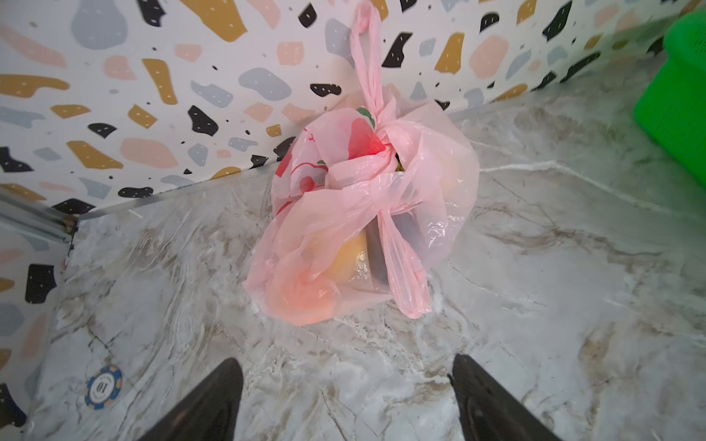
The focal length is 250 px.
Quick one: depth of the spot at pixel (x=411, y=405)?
0.248 m.
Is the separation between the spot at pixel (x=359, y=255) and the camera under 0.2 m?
No.
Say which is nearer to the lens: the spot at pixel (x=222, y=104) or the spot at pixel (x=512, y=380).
The spot at pixel (x=512, y=380).
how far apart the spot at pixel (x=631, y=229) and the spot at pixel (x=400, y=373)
0.320 m.
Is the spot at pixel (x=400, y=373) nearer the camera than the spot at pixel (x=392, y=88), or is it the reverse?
The spot at pixel (x=400, y=373).
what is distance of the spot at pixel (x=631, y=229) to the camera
0.296 m.
